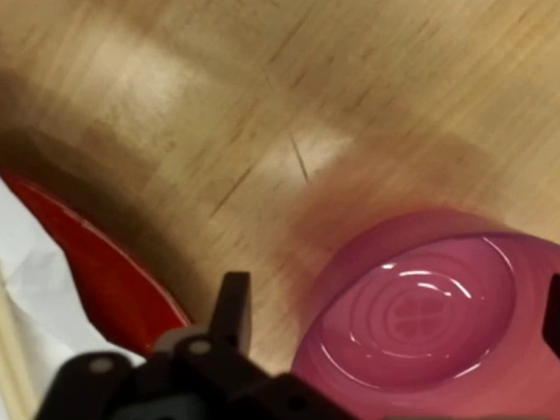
Which one is less deep in the scene, the spot at <470, 367> or the spot at <320, 177>? Tell me briefly.
That would be the spot at <320, 177>.
What's the z-distance of the spot at <25, 161> from the camera? Tell me briefly.
0.187 metres or so.
How far back from the lens is the spot at <483, 113>? Tell me briefly.
The camera is 0.190 metres from the spot at <483, 113>.
Depth of the translucent pink bowl at <418, 320> from the viewer? Tell me briefly.
It's roughly 0.222 metres from the lens.
Estimate the real-world distance between the spot at <483, 113> and the translucent pink bowl at <418, 320>. Tell me briefly.
Around 0.088 metres, point to point.
